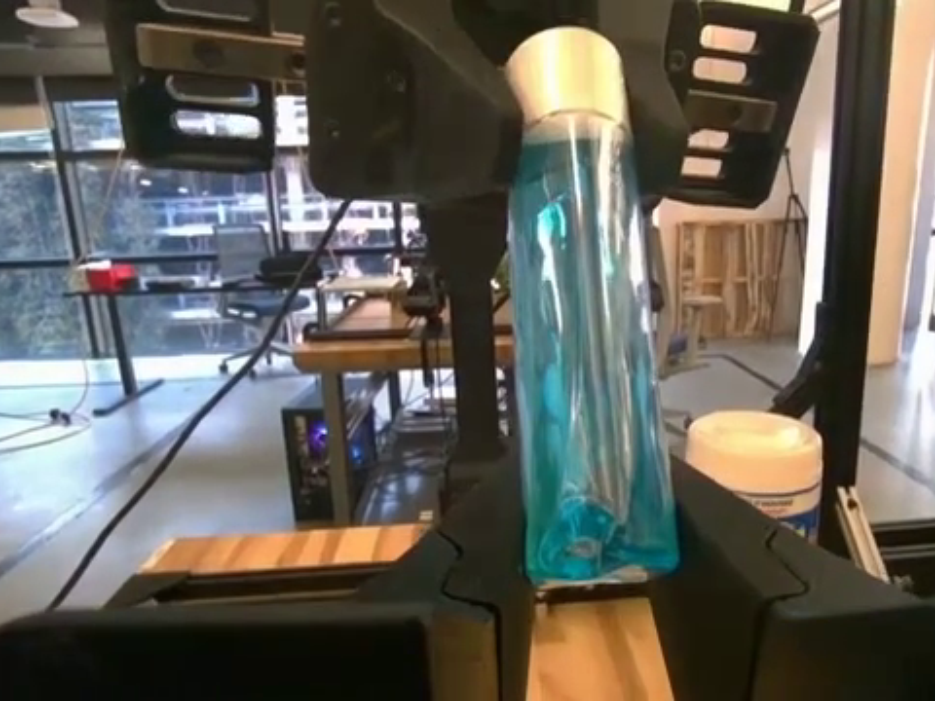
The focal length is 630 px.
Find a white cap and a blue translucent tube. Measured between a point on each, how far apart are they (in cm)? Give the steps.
White cap: at (563, 67), depth ~ 9.9 cm
Blue translucent tube: at (598, 505), depth ~ 7.8 cm
Difference in the image plane ~ 6.4 cm
Depth difference = 9.9 - 7.8 = 2.1 cm
Total distance = sqrt(difference in the image plane**2 + depth difference**2) = sqrt(6.4**2 + 2.1**2) = 6.7 cm
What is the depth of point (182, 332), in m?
4.765
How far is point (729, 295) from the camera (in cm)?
526.4
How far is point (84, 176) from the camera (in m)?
4.490
